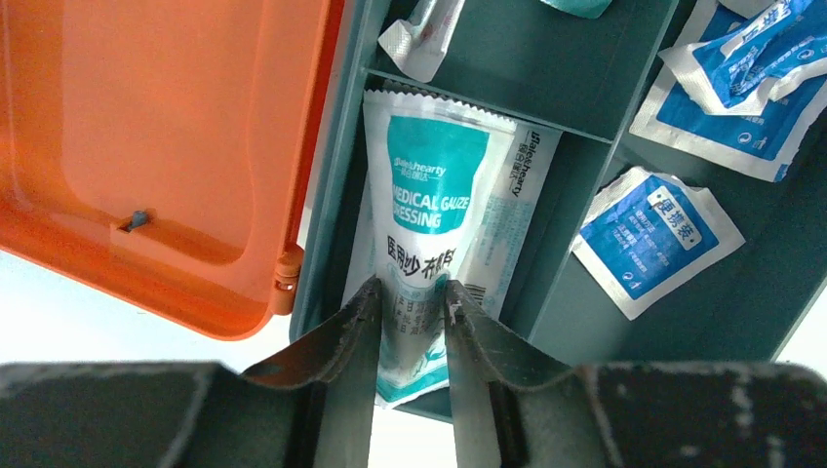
Suppose the image is a map with north at the top. Is the lid at column 162, row 104 north of the packet at column 658, row 231?
yes
A robot computes the horizontal offset from the packet at column 658, row 231 to the lid at column 162, row 104 in image pixels, with x increasing rightward. Is that offset positive or negative?
negative
After a horizontal mirror of the image, is the lid at column 162, row 104 found to the left or right of the packet at column 658, row 231?
right
